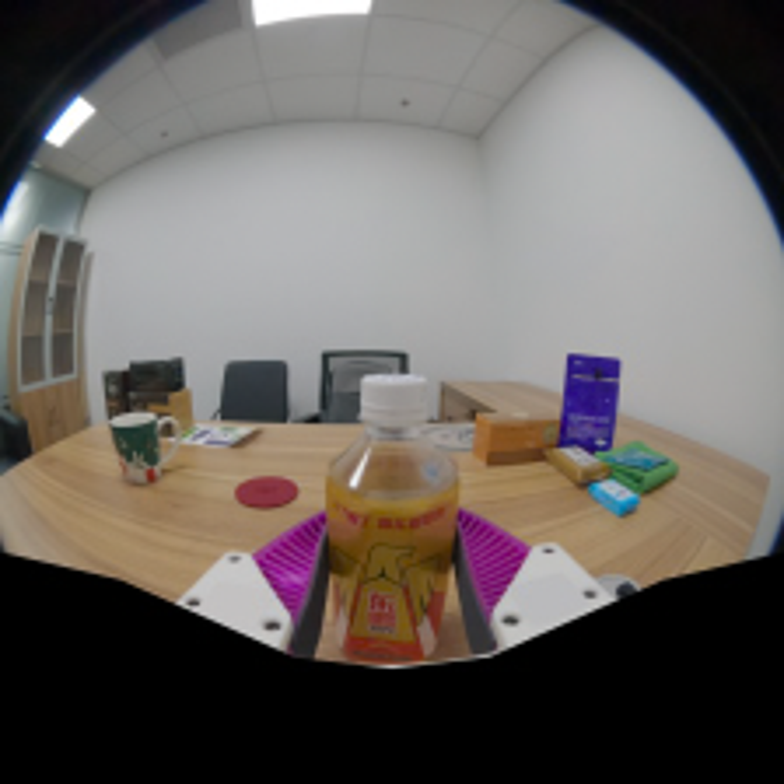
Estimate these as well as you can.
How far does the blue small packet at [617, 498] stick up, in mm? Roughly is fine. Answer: 22
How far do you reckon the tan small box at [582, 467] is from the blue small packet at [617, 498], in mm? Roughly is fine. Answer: 89
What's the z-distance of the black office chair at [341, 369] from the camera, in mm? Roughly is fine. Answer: 1322
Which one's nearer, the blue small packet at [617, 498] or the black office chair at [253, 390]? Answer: blue small packet
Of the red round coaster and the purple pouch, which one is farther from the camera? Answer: purple pouch
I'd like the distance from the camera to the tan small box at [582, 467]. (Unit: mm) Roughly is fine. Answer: 385
